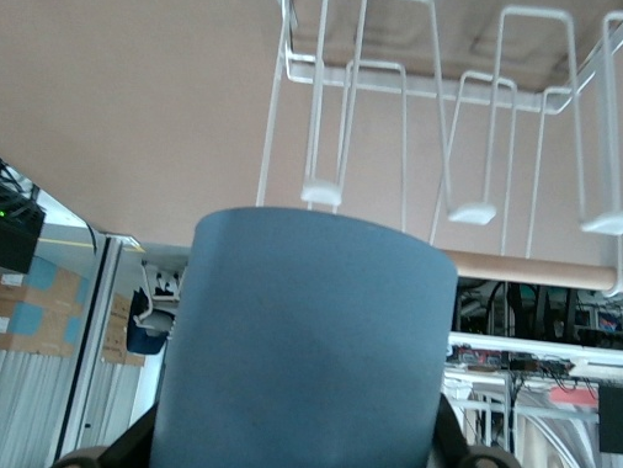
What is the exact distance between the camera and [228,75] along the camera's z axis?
1.394 feet

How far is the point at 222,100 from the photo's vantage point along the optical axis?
0.462 m

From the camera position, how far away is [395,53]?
1.209 feet

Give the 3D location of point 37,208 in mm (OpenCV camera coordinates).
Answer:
(-500, -46, 889)

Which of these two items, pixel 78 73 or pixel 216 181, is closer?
pixel 78 73

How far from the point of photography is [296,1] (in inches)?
13.09

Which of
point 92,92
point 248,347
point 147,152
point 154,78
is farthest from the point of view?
point 147,152

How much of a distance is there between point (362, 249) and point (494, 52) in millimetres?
316

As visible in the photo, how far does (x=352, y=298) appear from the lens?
0.097 meters

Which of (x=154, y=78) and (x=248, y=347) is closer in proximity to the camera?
(x=248, y=347)

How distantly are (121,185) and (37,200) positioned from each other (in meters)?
0.249

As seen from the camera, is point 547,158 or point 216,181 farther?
point 216,181

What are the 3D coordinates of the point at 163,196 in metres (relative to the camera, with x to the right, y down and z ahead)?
(-0.223, -0.056, 0.729)

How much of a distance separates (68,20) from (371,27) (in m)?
0.236

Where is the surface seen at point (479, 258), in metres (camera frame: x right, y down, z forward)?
(0.098, 0.014, 0.275)

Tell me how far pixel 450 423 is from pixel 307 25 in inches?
12.01

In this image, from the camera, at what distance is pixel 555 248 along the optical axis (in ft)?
2.425

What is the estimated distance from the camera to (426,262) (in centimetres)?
10.7

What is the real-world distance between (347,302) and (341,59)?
1.067 feet

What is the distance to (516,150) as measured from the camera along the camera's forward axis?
18.87 inches

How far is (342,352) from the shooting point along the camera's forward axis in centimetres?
9.5

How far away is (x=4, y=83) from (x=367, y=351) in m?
0.526

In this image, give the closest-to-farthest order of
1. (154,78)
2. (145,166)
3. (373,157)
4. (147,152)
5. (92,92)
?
(154,78) < (92,92) < (373,157) < (147,152) < (145,166)
